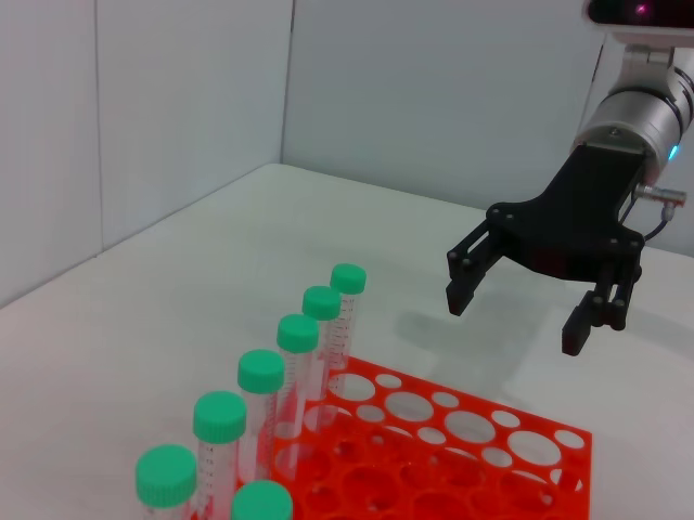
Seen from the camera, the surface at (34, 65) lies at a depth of 47 centimetres.
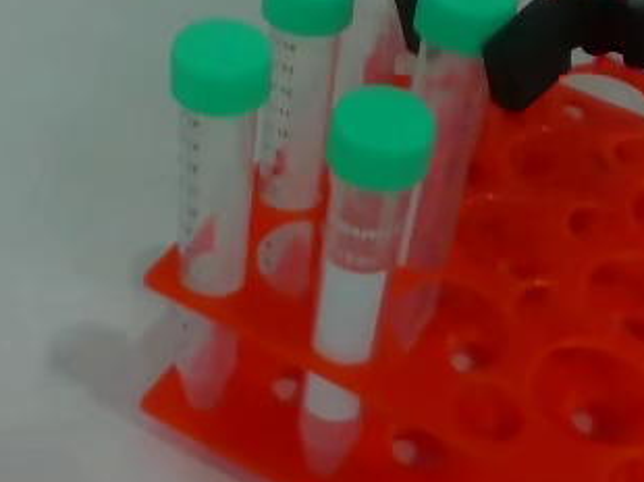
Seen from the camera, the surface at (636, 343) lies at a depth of 30 centimetres.
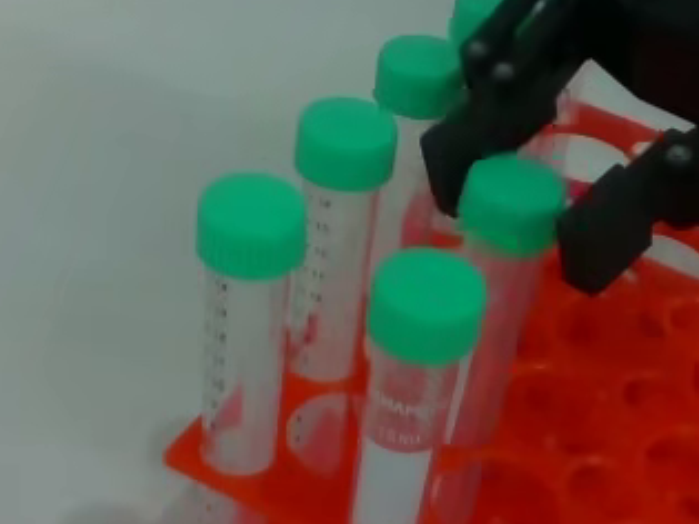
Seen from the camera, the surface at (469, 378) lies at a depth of 28 centimetres.
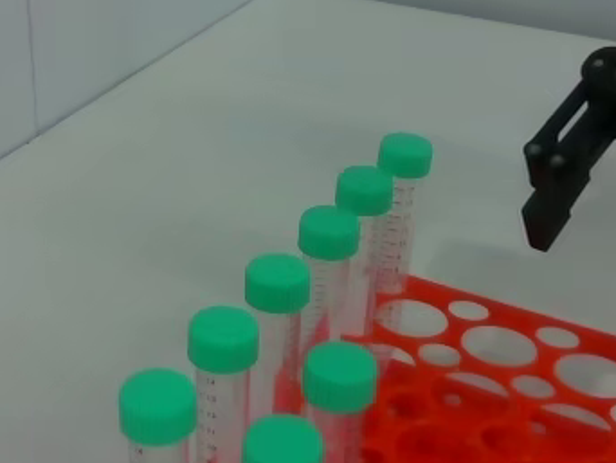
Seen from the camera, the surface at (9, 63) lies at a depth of 62 centimetres.
